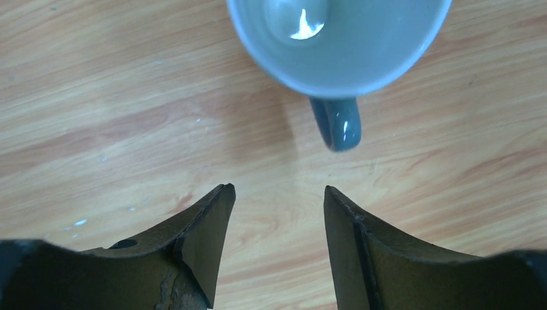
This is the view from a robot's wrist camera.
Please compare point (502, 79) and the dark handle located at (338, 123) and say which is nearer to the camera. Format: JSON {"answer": "dark handle located at (338, 123)"}
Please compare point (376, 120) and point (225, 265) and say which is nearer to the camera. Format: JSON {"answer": "point (376, 120)"}
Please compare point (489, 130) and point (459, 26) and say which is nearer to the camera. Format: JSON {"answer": "point (459, 26)"}
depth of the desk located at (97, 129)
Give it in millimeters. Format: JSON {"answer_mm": 174}
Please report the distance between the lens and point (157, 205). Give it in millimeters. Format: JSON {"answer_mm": 198}
